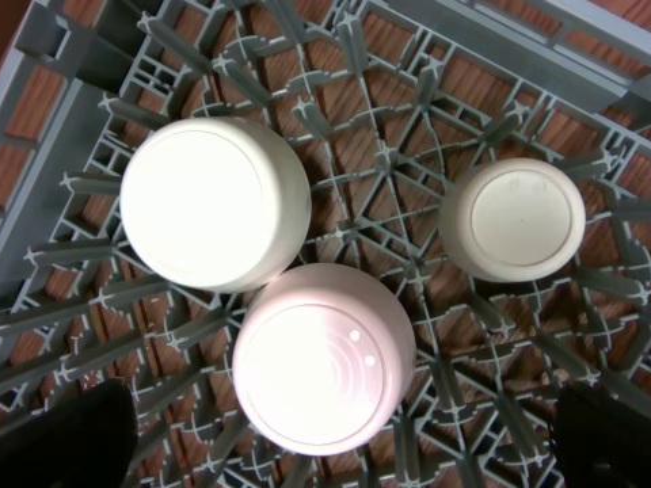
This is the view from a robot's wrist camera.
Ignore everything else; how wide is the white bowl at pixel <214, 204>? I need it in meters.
0.113
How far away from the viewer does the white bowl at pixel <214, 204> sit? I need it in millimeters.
250
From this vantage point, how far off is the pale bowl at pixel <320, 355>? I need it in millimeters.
244
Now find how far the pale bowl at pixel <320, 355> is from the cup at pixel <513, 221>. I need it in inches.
4.9
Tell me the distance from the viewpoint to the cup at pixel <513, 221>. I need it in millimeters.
203
